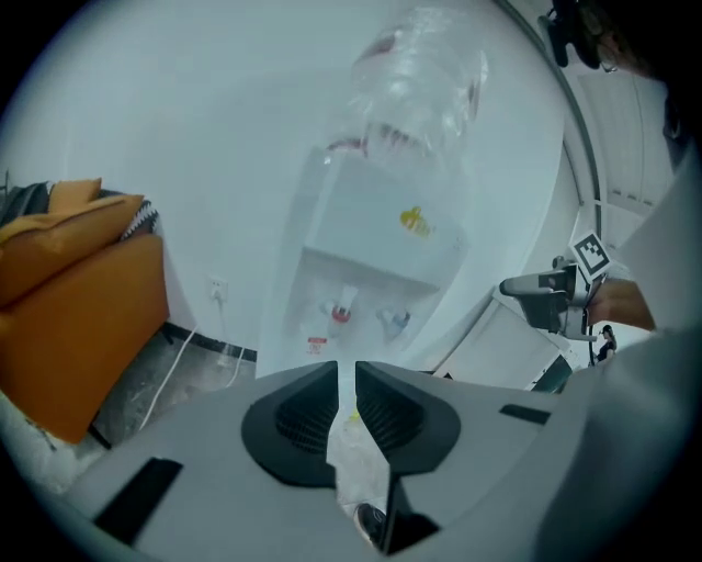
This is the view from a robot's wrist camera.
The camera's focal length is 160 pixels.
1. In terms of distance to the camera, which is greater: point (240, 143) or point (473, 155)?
point (473, 155)
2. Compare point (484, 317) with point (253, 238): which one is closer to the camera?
point (253, 238)
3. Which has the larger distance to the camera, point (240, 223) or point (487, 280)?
point (487, 280)
